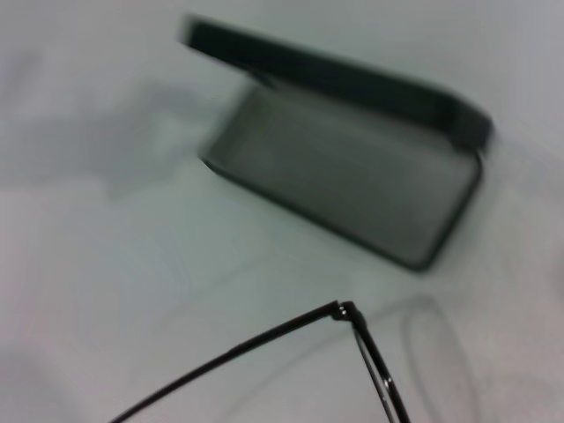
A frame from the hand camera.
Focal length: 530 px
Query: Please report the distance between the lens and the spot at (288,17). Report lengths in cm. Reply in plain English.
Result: Somewhere near 40.6 centimeters.
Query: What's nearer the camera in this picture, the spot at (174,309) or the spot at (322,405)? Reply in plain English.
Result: The spot at (322,405) is in front.
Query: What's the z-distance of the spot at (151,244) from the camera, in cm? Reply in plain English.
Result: The depth is 36.4 centimeters.
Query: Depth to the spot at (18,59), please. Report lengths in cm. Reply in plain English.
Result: It's 52.6 centimeters away.
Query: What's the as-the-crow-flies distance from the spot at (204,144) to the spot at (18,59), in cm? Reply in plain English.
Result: Around 26.8 centimeters.
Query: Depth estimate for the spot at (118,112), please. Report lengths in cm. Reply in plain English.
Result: Around 43.6 centimeters.
